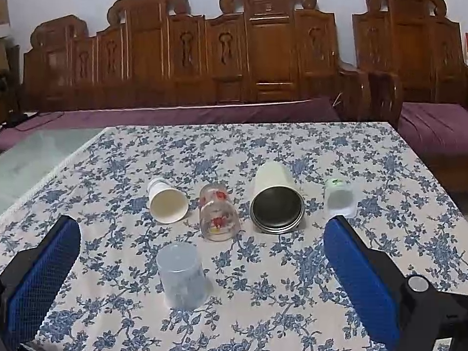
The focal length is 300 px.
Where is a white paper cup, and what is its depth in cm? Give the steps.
Pixel: (169, 204)
Endpoints: (148, 191), (184, 216)
Span in the image = √((184 − 148)² + (216 − 191)²) = 44 px
True span ≈ 8.1 cm
Depth = focal length × true span / span in the image = 300 × 8.1 / 44 = 55.2 cm
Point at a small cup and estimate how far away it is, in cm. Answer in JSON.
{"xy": [180, 268], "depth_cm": 33.2}
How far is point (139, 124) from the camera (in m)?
1.456
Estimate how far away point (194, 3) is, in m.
1.606
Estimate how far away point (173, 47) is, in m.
1.654
